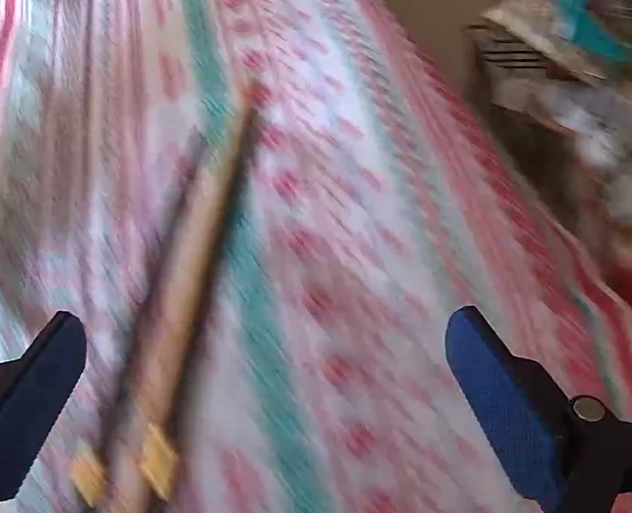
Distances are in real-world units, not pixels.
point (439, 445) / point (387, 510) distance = 31 millimeters
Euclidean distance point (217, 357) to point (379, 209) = 90 millimeters
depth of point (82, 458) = 160 millimeters
